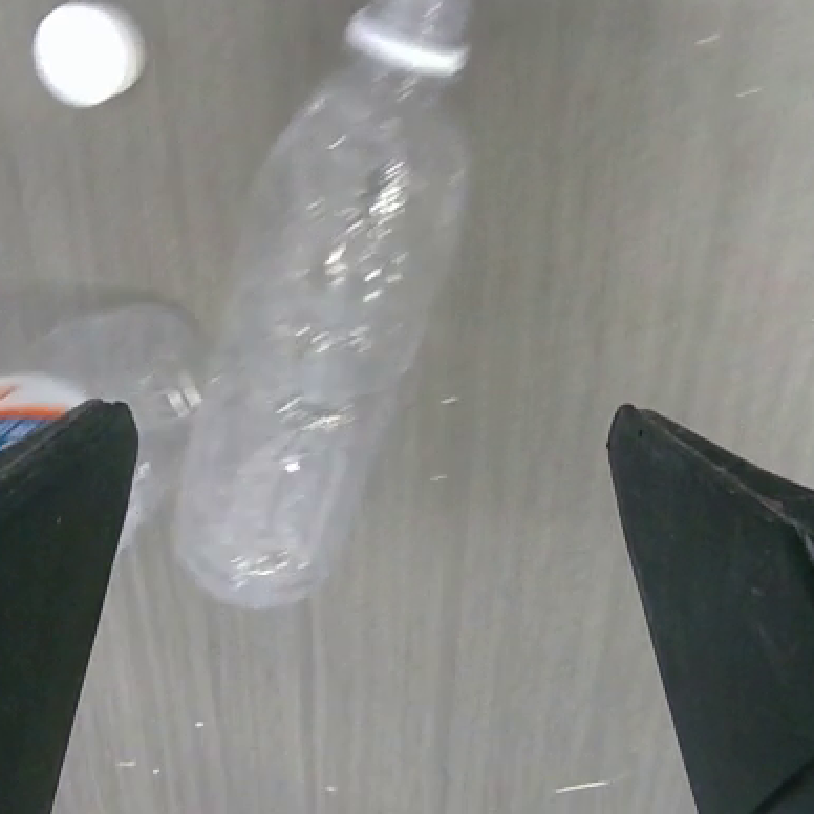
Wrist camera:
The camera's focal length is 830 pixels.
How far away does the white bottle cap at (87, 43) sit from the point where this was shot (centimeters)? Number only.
26.1

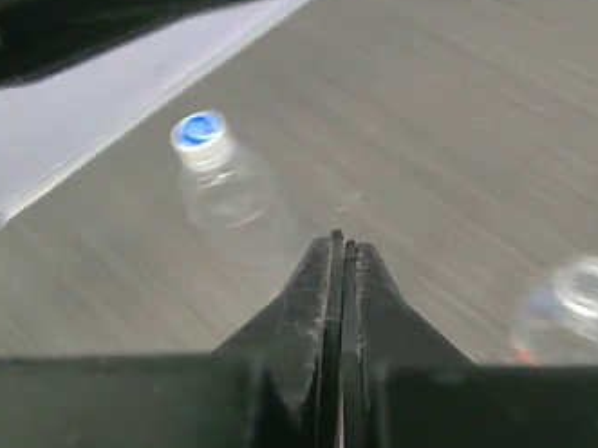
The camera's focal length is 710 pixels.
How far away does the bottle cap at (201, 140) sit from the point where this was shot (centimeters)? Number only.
42.3

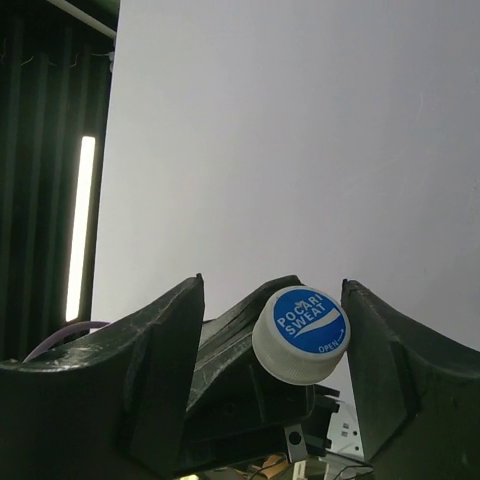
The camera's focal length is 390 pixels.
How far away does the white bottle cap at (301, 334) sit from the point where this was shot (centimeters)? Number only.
11.7

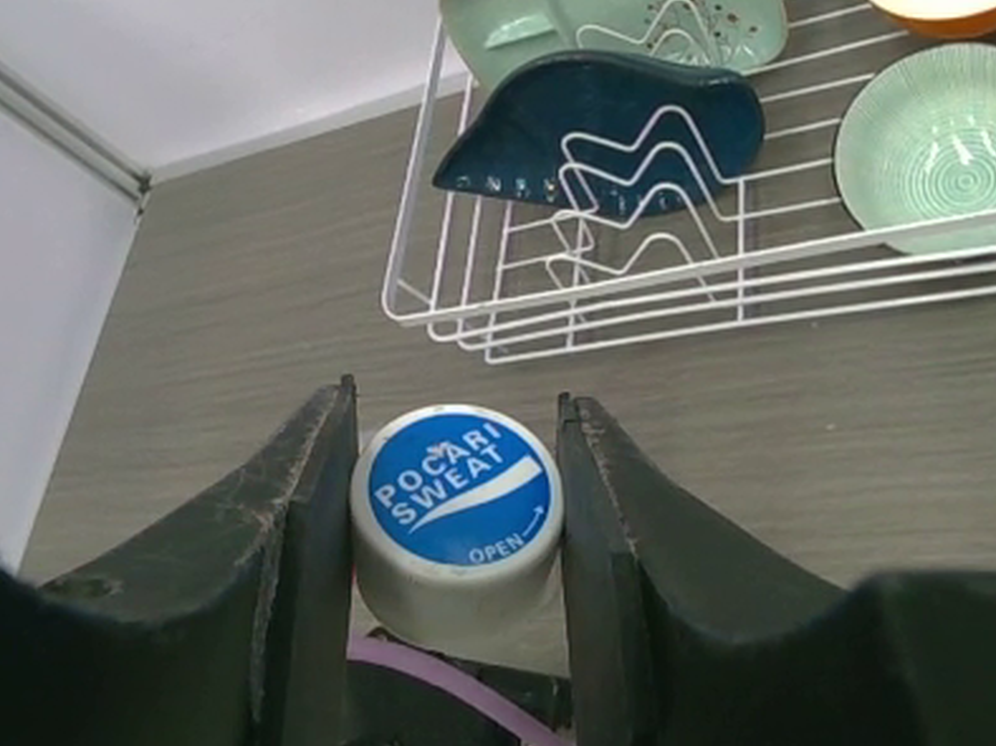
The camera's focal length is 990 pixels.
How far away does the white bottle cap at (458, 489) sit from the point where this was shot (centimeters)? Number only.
13.0

